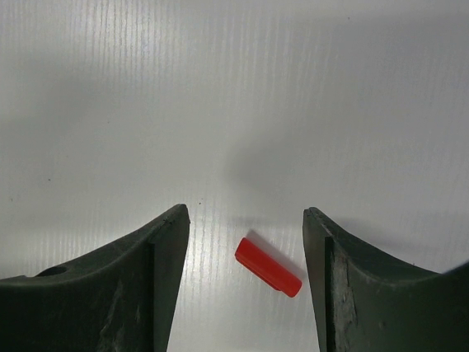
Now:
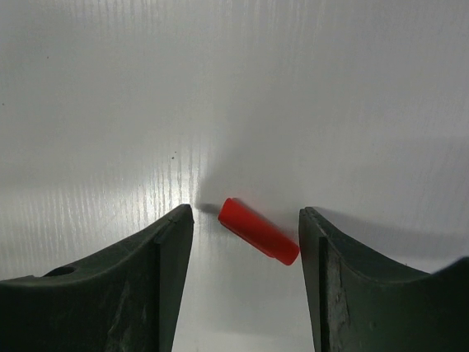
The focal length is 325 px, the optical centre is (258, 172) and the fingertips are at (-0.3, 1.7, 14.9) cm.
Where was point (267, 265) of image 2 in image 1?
[274, 298]
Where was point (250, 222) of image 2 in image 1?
[261, 258]
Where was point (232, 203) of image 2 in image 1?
[246, 241]
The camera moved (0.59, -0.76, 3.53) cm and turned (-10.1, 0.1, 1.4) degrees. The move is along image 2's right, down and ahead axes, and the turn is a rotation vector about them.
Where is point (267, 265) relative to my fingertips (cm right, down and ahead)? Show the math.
In image 1: (274, 298)
Lens distortion: small
Corrected for the turn = (274, 298) rotated by (10.1, -0.1, -1.4) degrees = (275, 235)
Shift in y = 235 - 265 = -30 px
Pixels from centre = 235 - 172 = 63 px
Depth = (focal length * move down - pixels from centre * move ahead) / shift = (325 * (-0.76) - 63 * 3.53) / (-30) = (-247 - 222.39) / (-30) = -469.39 / (-30) = 15.6 cm
Right of the camera = (x - centre x) * depth / focal length = (267 - 258) * 15.6 / 325 = 0.4 cm
Down from the camera = (y - centre y) * depth / focal length = (265 - 172) * 15.6 / 325 = 4.5 cm
Offset = (right, down, depth) - fingertips = (0.4, 4.5, 15.6) - (-0.3, 1.7, 14.9) = (0.7, 2.8, 0.7) cm
Between the fingers? no
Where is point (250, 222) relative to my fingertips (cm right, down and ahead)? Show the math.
In image 1: (261, 258)
Lens distortion: small
Corrected for the turn = (261, 258) rotated by (10.1, -0.1, -1.4) degrees = (262, 199)
Shift in y = 199 - 222 = -23 px
Pixels from centre = 199 - 172 = 27 px
Depth = (focal length * move down - pixels from centre * move ahead) / shift = (325 * (-0.76) - 27 * 3.53) / (-23) = (-247 - 95.31) / (-23) = -342.31 / (-23) = 14.9 cm
Right of the camera = (x - centre x) * depth / focal length = (250 - 258) * 14.9 / 325 = -0.4 cm
Down from the camera = (y - centre y) * depth / focal length = (222 - 172) * 14.9 / 325 = 2.3 cm
Offset = (right, down, depth) - fingertips = (-0.4, 2.3, 14.9) - (-0.3, 1.7, 14.9) = (-0.1, 0.6, 0.0) cm
Between the fingers? yes
